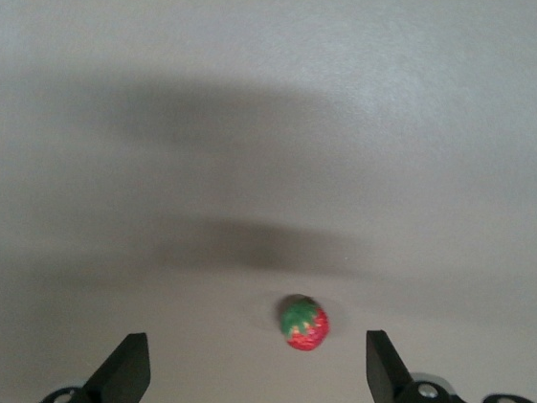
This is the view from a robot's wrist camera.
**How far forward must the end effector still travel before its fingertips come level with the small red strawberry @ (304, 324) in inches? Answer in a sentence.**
The axial distance from the jaws to the small red strawberry @ (304, 324) is 2.7 in.

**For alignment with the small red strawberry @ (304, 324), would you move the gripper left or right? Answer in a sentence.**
To line up with the small red strawberry @ (304, 324), the gripper must shift right.

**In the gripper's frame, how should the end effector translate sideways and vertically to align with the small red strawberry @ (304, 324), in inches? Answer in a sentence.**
The alignment correction needed for the small red strawberry @ (304, 324) in the tool frame is 1.0 in to the right and 0.9 in down.

